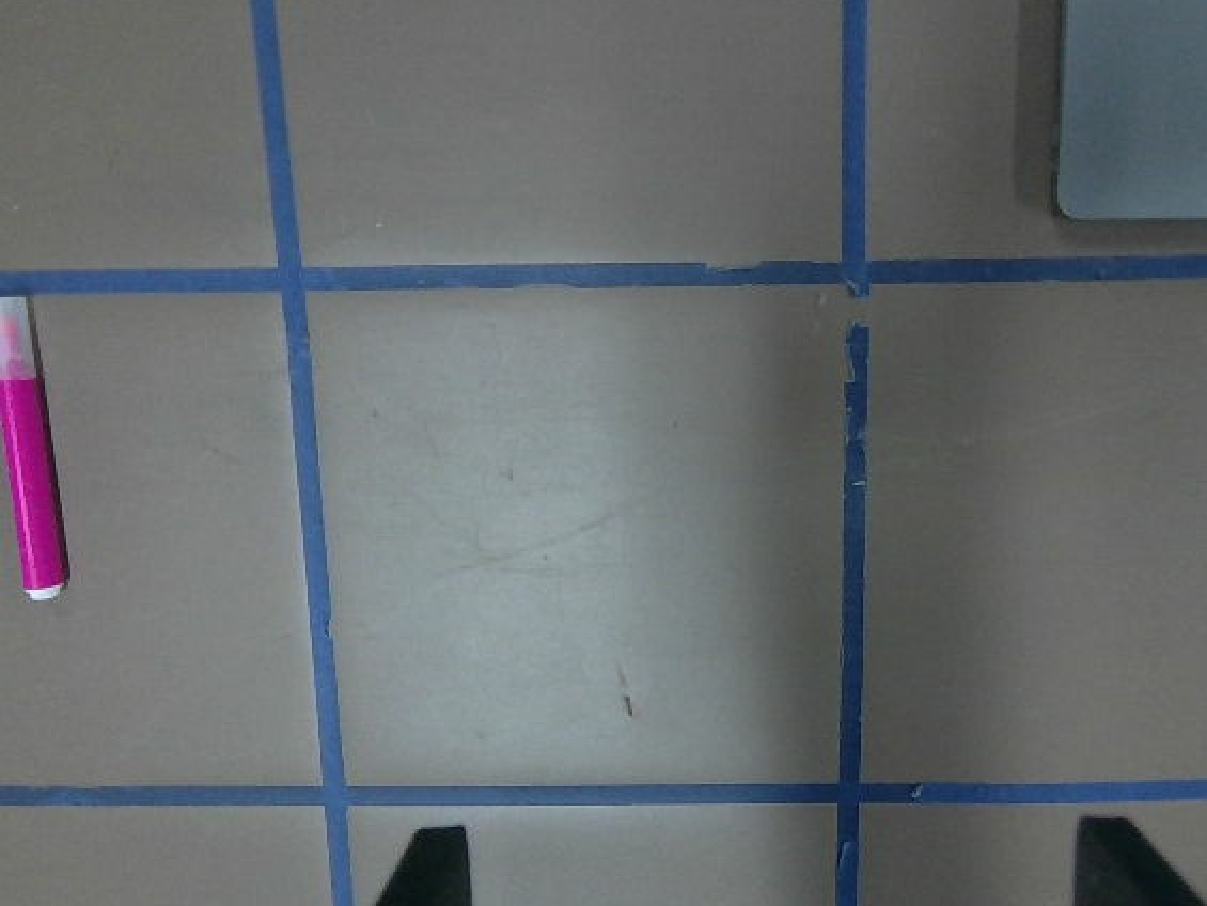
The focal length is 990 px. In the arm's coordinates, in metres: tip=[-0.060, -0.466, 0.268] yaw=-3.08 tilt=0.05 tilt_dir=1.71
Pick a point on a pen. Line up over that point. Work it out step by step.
Pen: pixel (22, 387)
Spot straight below the gripper: (718, 509)
Offset right in the image ≈ -0.299 m
Offset up in the image ≈ 0.062 m
Image right, in the arm's axes = (cos(yaw), sin(yaw)) = (cos(-3.08), sin(-3.08)) = (-0.998, -0.062)
Image up, in the arm's axes = (-sin(yaw), cos(yaw)) = (0.062, -0.998)
Move = offset right × image right + offset up × image up = -0.299 × (-0.998, -0.062) + 0.062 × (0.062, -0.998) = (0.302, -0.043) m
Target = tip + move = (-0.060, -0.466) + (0.302, -0.043) = (0.242, -0.509) m
Length of the move = √(0.302² + (-0.043)²) = 0.305 m
Lined up to begin with (within 0.02 m)? 0.305 ≥ 0.02, so no
